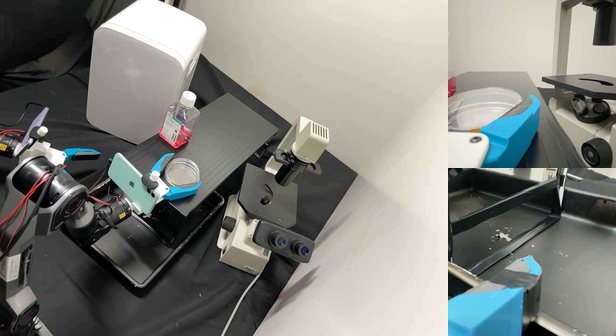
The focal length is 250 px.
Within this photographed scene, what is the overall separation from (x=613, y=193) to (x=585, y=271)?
278 millimetres

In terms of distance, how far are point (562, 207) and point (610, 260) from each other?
0.12 m

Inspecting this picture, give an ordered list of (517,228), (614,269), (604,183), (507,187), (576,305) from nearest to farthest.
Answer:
(576,305) → (614,269) → (517,228) → (507,187) → (604,183)

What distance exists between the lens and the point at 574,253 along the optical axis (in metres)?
0.33

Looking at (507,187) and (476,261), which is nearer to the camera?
(476,261)

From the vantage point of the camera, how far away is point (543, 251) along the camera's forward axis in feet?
1.05

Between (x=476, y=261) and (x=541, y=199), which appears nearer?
(x=476, y=261)

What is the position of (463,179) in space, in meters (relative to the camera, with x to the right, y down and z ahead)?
(-0.132, -0.140, 0.476)

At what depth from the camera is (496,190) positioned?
473mm

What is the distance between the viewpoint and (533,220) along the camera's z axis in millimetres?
399

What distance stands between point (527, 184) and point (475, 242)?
16.6 centimetres

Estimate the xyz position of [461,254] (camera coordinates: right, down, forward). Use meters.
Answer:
(-0.084, 0.003, 0.299)

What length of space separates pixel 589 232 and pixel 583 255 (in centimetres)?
6.5

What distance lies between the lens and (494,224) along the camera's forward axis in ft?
1.23

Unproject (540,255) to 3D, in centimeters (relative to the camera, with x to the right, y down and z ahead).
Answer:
(1.0, 0.4, 31.4)

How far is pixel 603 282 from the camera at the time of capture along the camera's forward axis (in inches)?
11.16

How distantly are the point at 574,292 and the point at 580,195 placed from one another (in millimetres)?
187

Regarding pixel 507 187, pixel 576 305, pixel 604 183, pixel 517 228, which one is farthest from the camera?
pixel 604 183

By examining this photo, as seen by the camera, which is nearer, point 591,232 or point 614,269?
point 614,269

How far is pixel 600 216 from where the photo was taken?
15.62 inches

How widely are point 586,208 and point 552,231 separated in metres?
0.07

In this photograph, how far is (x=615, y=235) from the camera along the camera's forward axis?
1.235ft

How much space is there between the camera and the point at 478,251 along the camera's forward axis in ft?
1.01
